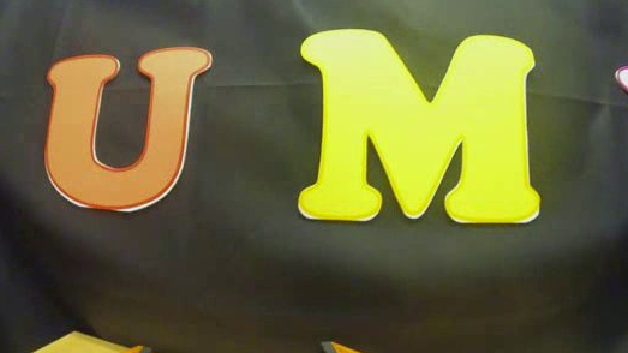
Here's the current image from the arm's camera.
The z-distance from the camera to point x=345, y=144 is 54cm.
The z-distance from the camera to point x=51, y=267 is 57cm.
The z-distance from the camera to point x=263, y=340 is 58cm.
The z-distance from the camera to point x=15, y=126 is 53cm.
